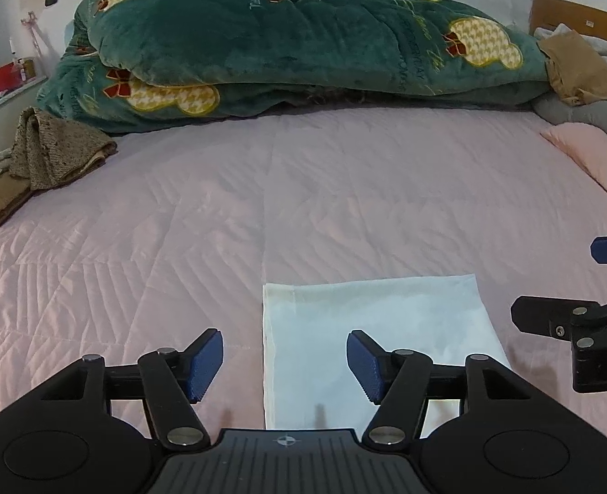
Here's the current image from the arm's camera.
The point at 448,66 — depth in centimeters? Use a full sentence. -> Seen from the camera, the point at 448,66 lies at a depth of 73.8 centimeters.
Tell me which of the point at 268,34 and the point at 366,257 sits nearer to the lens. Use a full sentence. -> Comparing the point at 268,34 with the point at 366,257, the nearer to the camera is the point at 366,257.
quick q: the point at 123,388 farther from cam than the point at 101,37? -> Nope
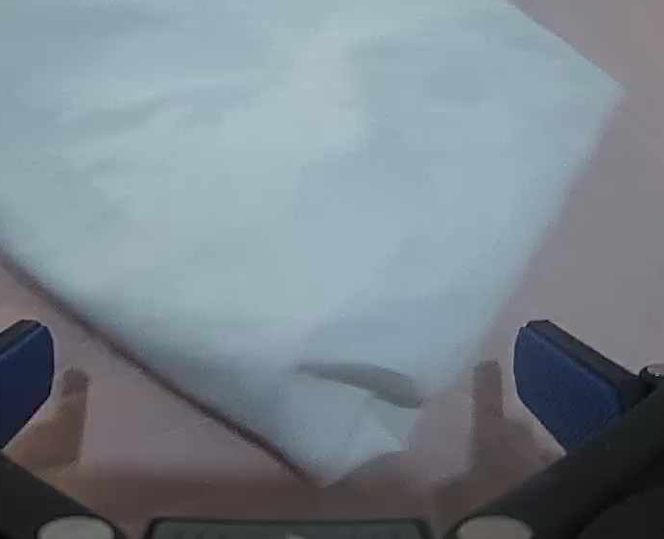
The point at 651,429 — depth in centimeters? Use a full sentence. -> Seen from the camera, the point at 651,429 lies at a depth of 8.1 centimeters.
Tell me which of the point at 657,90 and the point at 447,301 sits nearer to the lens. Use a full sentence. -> Comparing the point at 657,90 with the point at 447,301, the nearer to the camera is the point at 447,301.
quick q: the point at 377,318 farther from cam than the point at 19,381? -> Yep
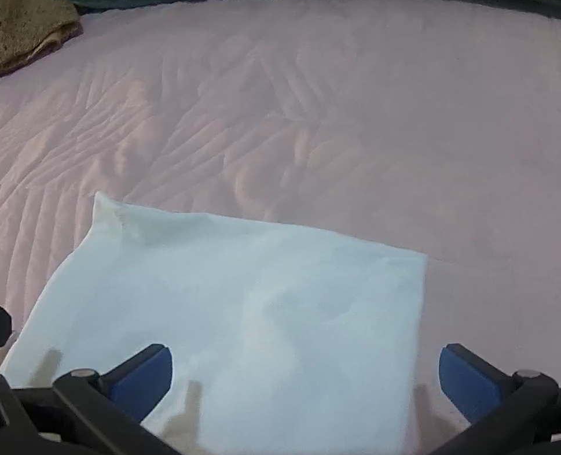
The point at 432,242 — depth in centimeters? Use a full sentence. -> Seen from the camera, the point at 432,242 lies at a depth of 26.8 centimeters.
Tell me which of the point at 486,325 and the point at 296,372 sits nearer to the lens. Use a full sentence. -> Comparing the point at 486,325 with the point at 296,372, the nearer to the camera is the point at 296,372.
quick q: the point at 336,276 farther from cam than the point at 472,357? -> Yep
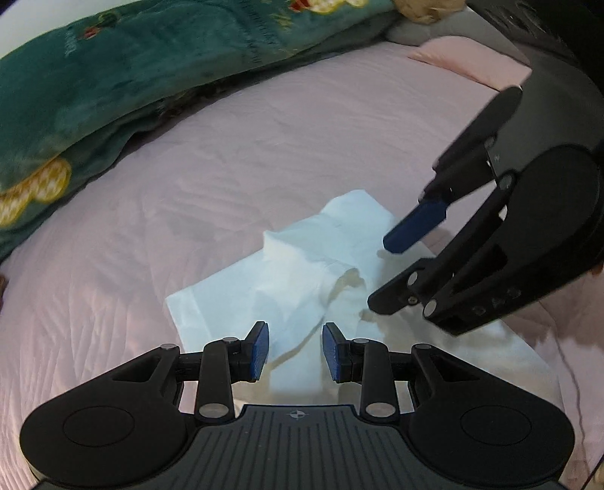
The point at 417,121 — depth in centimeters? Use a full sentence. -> Seen from the camera, the point at 417,121 lies at a depth of 37.8 centimeters.
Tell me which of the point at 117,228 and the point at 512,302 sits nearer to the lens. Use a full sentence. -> Comparing the point at 117,228 with the point at 512,302, the nearer to the camera is the point at 512,302.
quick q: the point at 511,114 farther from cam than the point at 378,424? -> Yep
